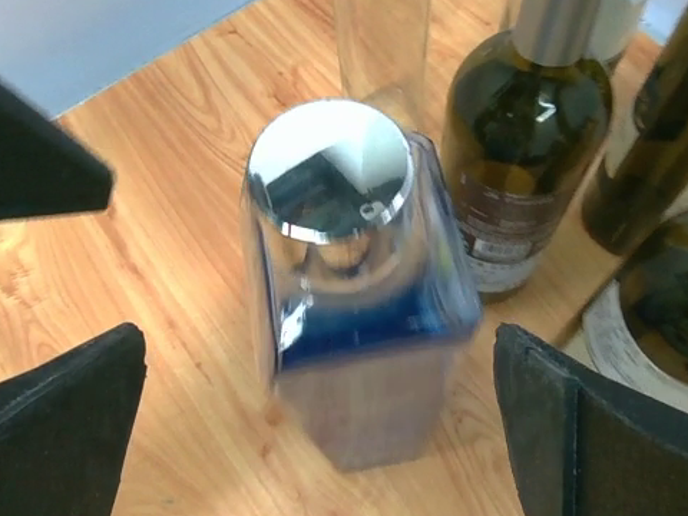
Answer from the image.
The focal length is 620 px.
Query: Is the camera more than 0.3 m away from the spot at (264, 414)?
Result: Yep.
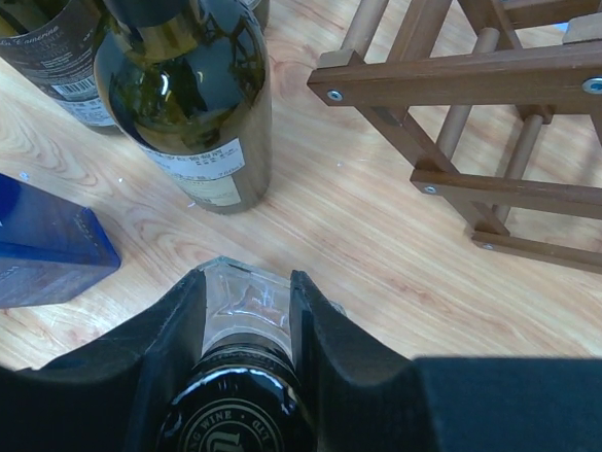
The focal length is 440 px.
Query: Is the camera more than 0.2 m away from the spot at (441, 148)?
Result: Yep.
